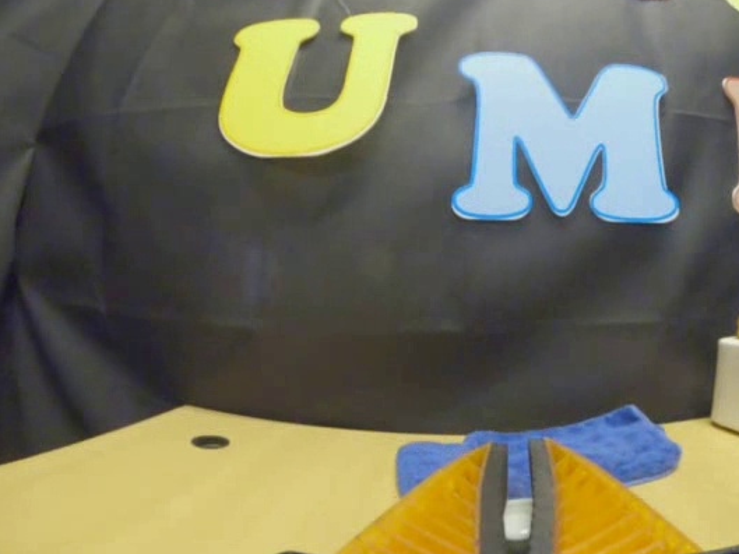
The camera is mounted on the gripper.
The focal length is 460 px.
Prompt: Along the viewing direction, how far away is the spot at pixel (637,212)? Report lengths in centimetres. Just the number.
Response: 59.3

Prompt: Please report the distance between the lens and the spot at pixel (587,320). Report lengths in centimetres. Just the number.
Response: 60.9

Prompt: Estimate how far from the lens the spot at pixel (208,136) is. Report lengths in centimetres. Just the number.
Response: 70.1

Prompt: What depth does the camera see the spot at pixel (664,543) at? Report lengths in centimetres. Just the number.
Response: 5.8

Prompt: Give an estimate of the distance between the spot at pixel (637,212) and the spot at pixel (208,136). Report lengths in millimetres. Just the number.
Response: 715

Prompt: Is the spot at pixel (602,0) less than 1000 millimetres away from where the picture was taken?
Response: yes

